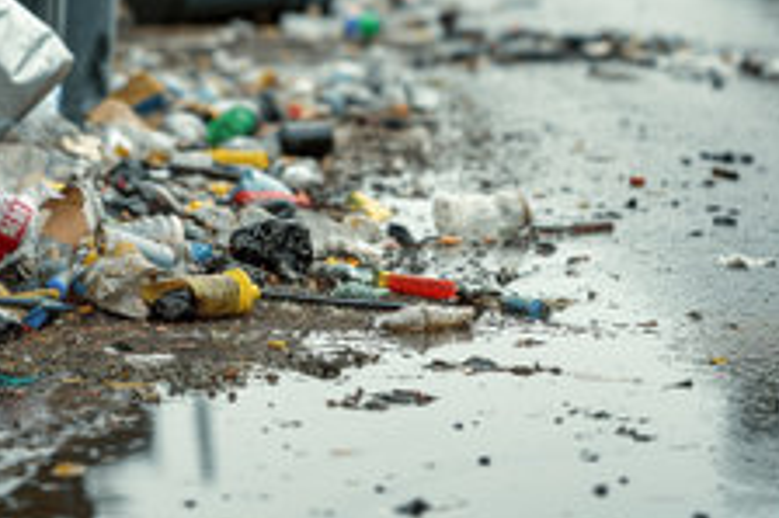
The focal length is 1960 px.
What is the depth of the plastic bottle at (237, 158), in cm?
655.9
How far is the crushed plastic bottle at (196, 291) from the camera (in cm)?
466.8
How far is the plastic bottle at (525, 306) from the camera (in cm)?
475.2
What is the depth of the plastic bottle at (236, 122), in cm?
707.0
